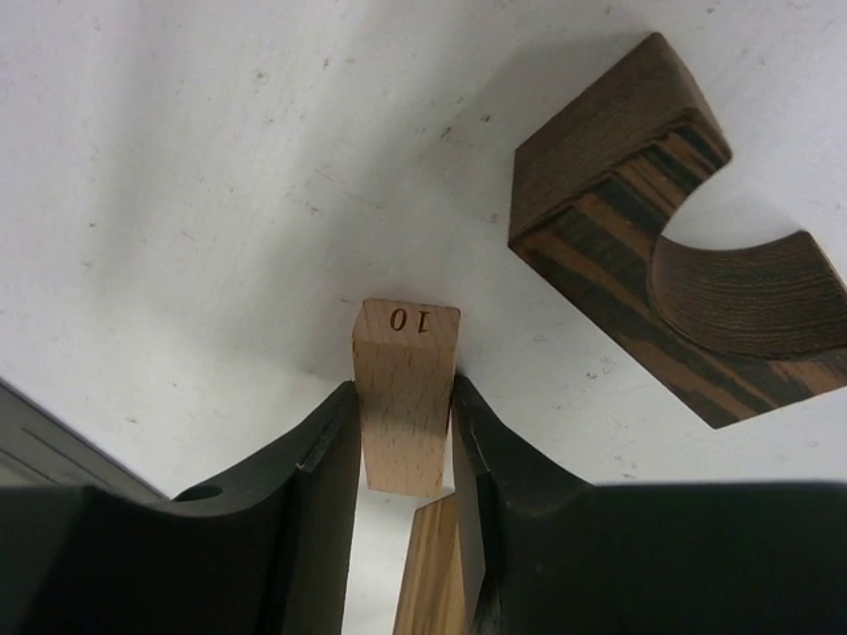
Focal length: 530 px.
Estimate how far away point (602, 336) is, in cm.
12.7
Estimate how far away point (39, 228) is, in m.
0.130
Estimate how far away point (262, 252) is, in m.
0.125
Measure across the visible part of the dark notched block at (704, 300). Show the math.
True size ≈ 6.4 cm
Opposite edges: (563, 109), (782, 405)
Size in the image = √((782 - 563)² + (405 - 109)²) = 368 px
